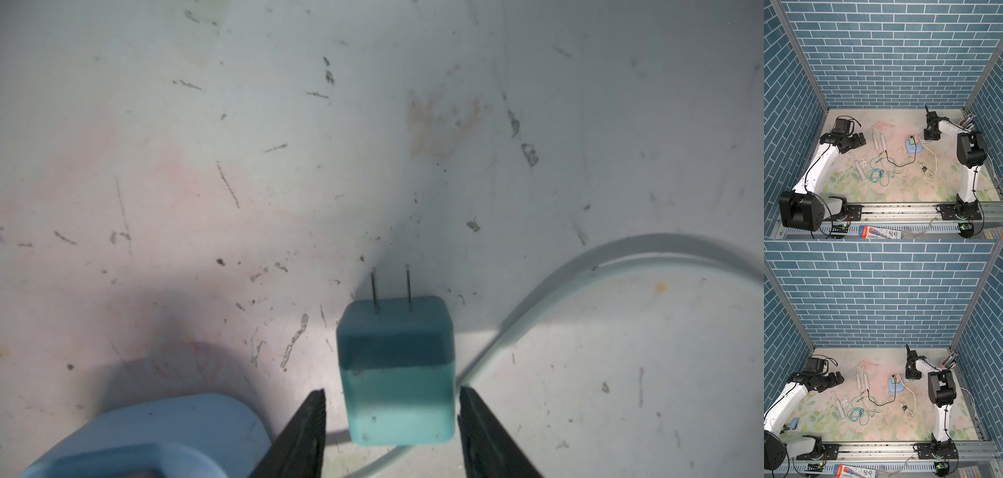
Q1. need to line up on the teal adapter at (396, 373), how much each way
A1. 0.3 cm right, then 0.9 cm up

